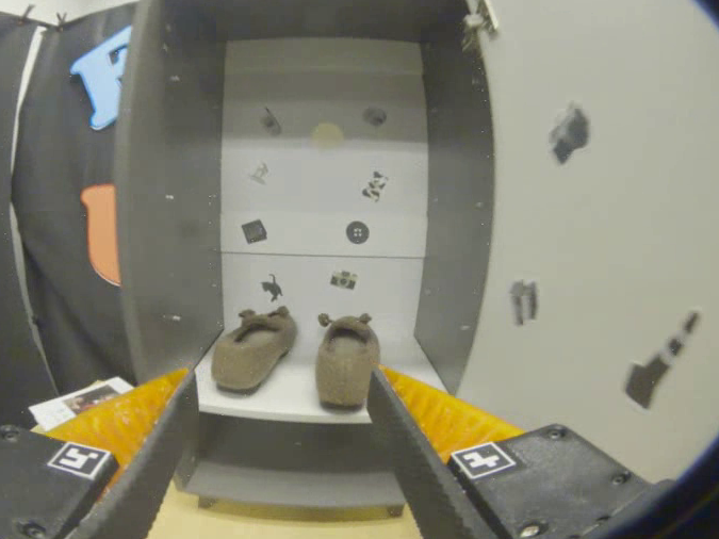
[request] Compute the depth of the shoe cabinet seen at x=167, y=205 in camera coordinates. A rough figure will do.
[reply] 36 cm.
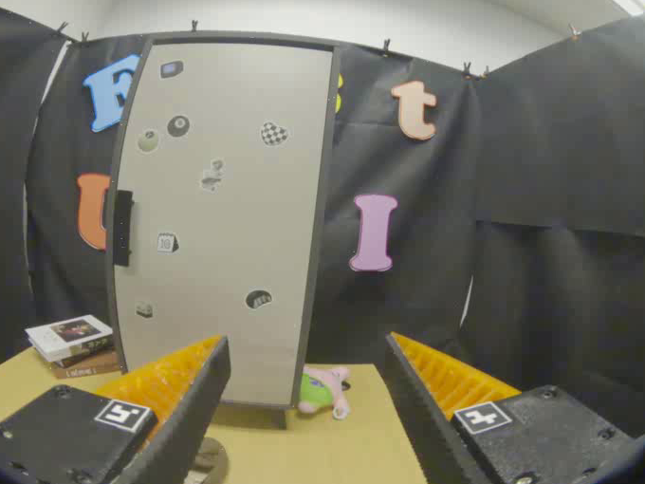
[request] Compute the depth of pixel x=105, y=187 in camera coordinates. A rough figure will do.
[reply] 91 cm.
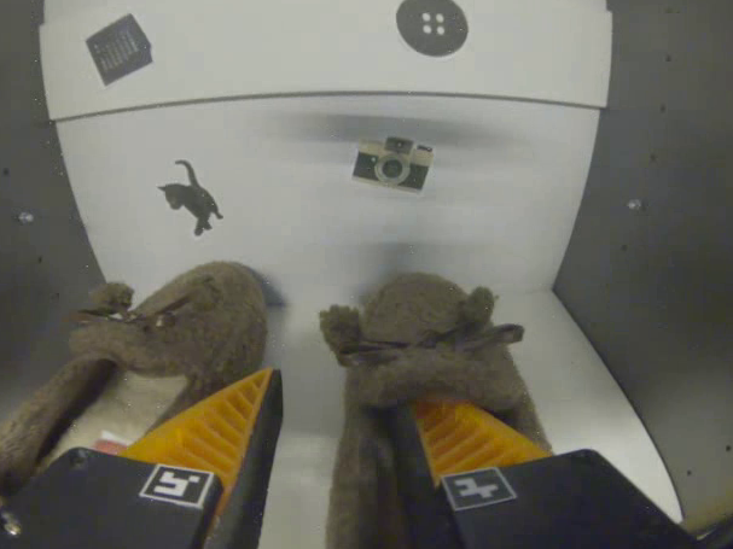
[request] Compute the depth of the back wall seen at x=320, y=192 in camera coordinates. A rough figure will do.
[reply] 23 cm.
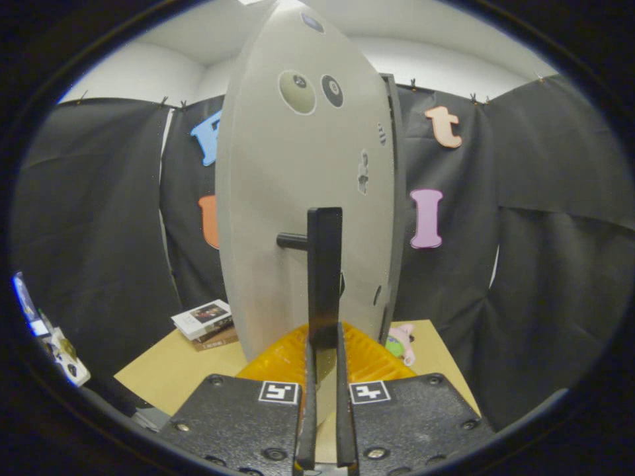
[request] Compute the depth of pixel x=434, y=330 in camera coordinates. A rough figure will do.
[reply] 76 cm.
